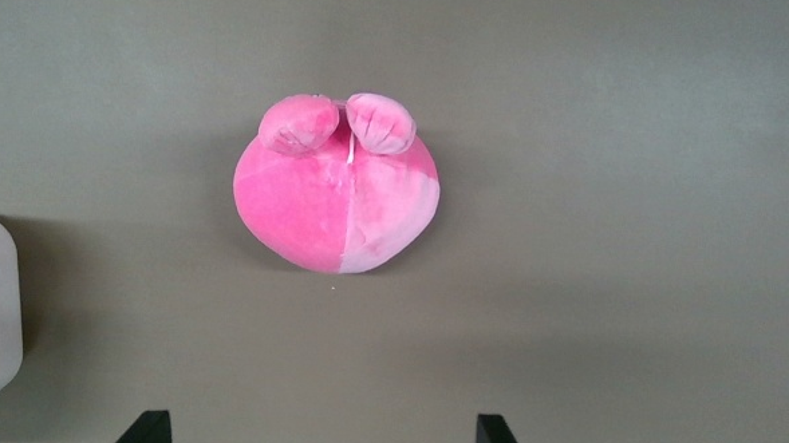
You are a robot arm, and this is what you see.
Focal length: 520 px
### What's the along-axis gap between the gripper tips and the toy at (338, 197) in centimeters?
25.2 cm

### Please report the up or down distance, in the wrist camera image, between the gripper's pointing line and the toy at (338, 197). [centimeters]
up: 6.4 cm

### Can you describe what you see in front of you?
A pink plush toy with two rounded lobes at its top is resting on a plain grey surface. Part of a smooth white object shows at the left edge. Two dark gripper tips are visible along the bottom of the view.

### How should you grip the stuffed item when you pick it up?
Close gently around its rounded body, since it is soft and will squash under the jaws.

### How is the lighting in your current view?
Soft and somewhat dim, with diffuse shadows.

